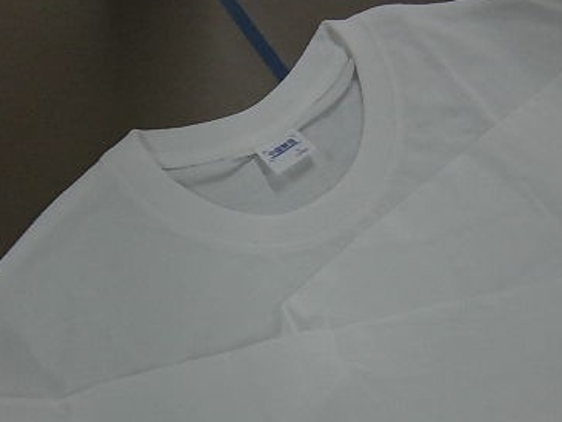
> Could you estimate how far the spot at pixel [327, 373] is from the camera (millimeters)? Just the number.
383
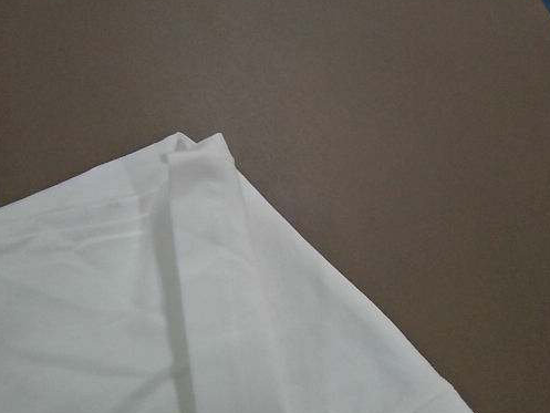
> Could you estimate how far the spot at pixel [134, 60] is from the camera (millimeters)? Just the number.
303
